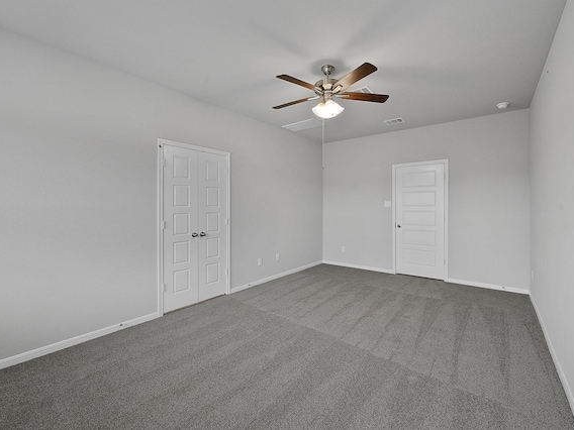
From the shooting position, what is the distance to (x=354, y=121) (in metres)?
4.70

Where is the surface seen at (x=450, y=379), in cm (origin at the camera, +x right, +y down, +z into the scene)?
(131, 131, 210)

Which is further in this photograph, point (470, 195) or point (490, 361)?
point (470, 195)

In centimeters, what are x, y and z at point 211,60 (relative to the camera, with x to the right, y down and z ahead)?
(-77, -161, 283)

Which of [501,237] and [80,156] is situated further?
[501,237]

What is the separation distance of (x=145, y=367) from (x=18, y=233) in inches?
64.4

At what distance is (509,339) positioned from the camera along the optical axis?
8.74 feet

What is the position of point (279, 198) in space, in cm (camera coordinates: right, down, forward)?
(-13, -32, 522)

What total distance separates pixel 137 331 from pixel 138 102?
2.64 m

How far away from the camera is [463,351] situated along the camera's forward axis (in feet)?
8.12

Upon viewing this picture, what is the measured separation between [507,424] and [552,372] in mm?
917

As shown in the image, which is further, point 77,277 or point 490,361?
point 77,277

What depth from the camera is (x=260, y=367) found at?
2.33 m

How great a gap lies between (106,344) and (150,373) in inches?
33.2

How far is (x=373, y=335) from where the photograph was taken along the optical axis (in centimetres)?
285

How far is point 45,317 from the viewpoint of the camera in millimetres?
2643

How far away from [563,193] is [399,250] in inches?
133

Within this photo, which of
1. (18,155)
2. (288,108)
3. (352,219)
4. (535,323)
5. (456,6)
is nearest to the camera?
(456,6)

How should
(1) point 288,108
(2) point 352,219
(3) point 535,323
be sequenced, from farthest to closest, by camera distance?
(2) point 352,219 → (1) point 288,108 → (3) point 535,323

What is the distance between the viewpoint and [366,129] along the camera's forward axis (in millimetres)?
5183

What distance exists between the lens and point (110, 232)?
3.03m

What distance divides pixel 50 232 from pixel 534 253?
5669mm

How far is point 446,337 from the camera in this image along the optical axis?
2.75 meters
